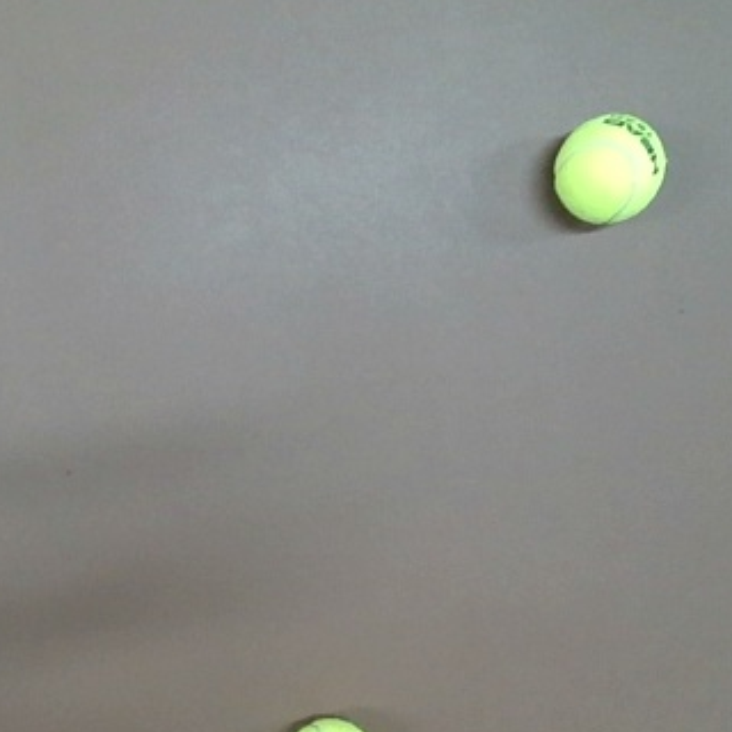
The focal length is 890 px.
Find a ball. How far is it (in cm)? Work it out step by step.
Pixel: (614, 156)
Opposite edges: (573, 131), (645, 204)
Apparent size = √((645 - 573)² + (204 - 131)²) = 103 px
Physical size ≈ 6.6 cm
Depth = focal length × physical size / apparent size = 890 × 6.6 / 103 = 57.0 cm
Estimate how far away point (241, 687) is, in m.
0.674
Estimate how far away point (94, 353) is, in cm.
61.5
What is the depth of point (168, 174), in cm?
59.0
